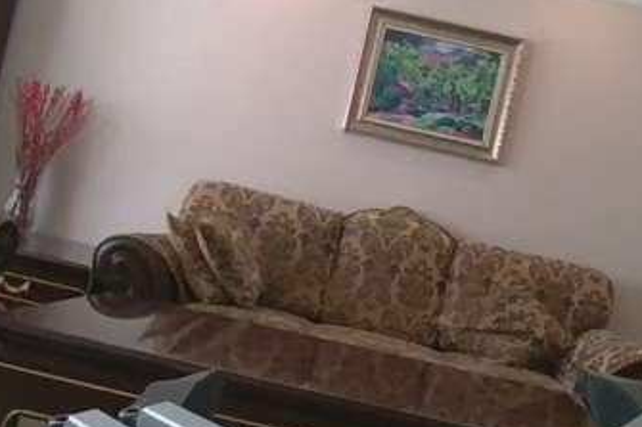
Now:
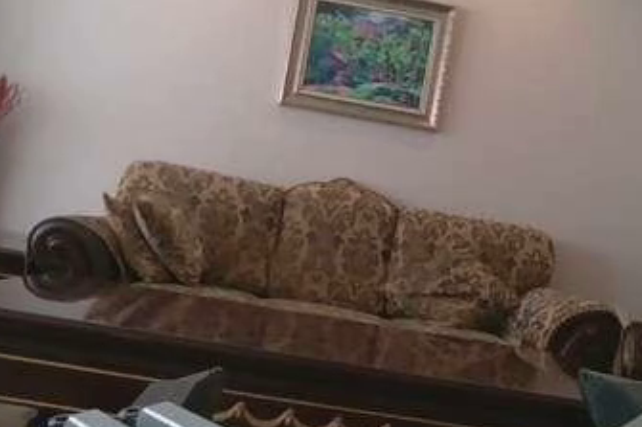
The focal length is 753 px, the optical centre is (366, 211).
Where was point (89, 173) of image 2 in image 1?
[154, 188]
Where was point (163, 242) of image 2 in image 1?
[222, 264]
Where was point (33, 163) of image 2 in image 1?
[102, 177]
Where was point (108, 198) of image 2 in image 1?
[171, 217]
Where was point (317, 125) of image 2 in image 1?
[379, 152]
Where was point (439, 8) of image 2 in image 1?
[508, 41]
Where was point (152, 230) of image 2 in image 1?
[212, 252]
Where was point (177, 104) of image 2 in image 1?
[243, 125]
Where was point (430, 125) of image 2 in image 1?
[492, 157]
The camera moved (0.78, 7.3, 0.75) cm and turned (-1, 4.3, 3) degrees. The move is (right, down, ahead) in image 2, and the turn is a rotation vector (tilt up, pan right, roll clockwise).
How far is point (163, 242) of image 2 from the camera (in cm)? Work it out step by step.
In image 1: (222, 264)
Lens distortion: small
Without the rotation = (222, 264) rotated by (1, -4.3, -3) degrees = (165, 261)
Disparity in y = 261 - 242 = 19 px
Pixels from centre = 261 - 211 = 50 px
Depth = (focal length * move down - pixels from centre * move ahead) / disparity = (753 * 7.3 - 50 * 0.75) / 19 = (5496.9 - 37.5) / 19 = 5459.4 / 19 = 287.3 cm
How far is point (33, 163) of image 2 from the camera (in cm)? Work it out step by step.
In image 1: (102, 177)
Lens distortion: small
Without the rotation = (102, 177) rotated by (1, -4.3, -3) degrees = (35, 178)
Disparity in y = 178 - 163 = 15 px
Pixels from centre = 178 - 211 = -33 px
Depth = (focal length * move down - pixels from centre * move ahead) / disparity = (753 * 7.3 - (-33) * 0.75) / 15 = (5496.9 - (-24.75)) / 15 = 5521.65 / 15 = 368.1 cm
